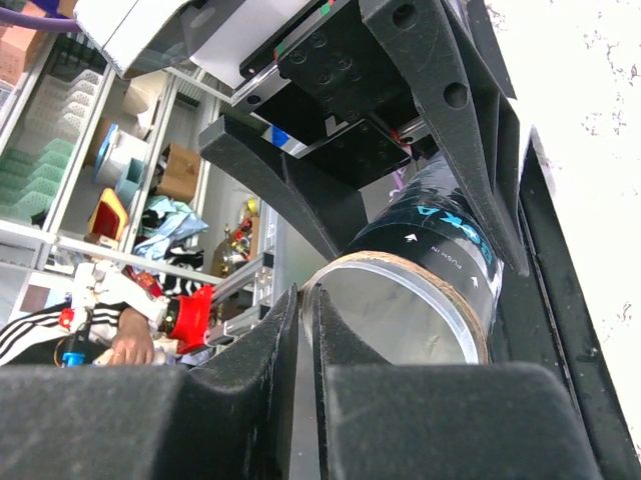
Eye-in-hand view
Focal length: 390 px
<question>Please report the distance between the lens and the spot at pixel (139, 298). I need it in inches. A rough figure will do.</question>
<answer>39 in.</answer>
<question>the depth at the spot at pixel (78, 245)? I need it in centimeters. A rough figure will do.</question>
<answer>176 cm.</answer>
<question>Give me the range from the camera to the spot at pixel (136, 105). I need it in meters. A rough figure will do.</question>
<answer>2.45 m.</answer>
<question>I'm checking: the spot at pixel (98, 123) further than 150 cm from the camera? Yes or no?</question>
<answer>Yes.</answer>
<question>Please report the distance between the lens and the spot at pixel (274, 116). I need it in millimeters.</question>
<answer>189 mm.</answer>
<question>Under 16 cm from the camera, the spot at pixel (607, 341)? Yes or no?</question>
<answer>No.</answer>
